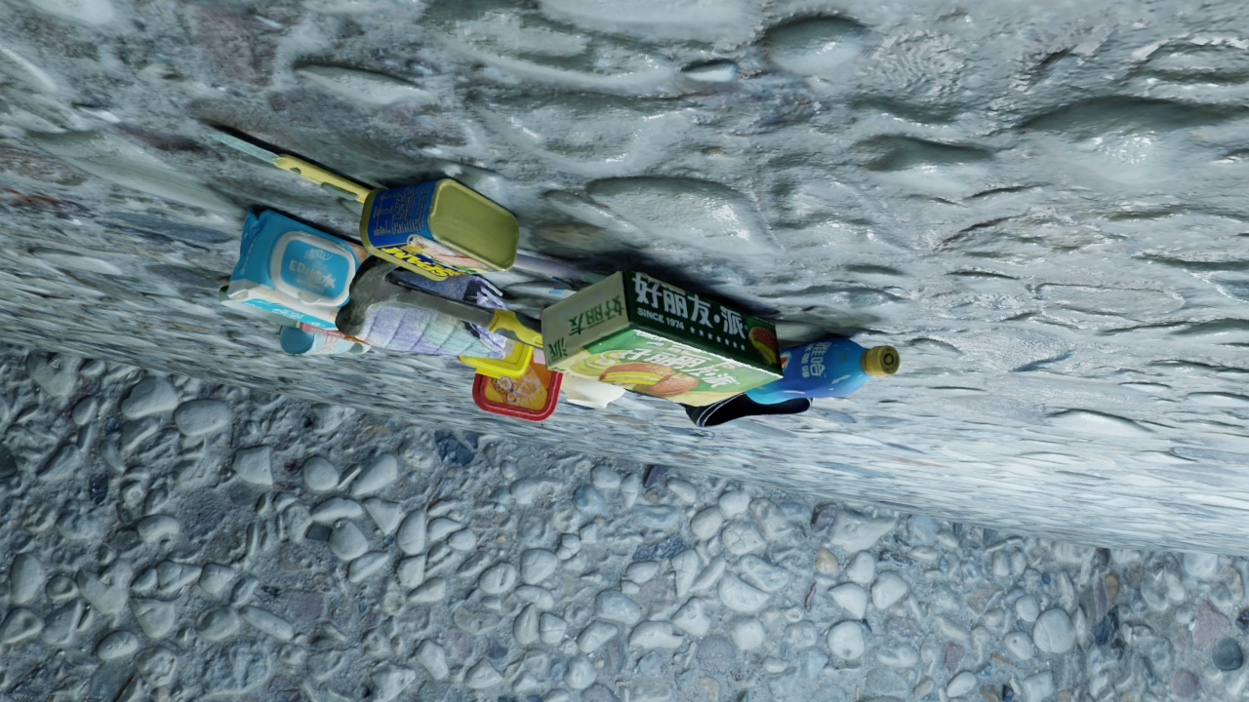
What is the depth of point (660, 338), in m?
0.85
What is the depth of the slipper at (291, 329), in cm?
128.4
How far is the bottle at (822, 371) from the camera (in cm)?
96.4
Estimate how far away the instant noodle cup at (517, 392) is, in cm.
124.8
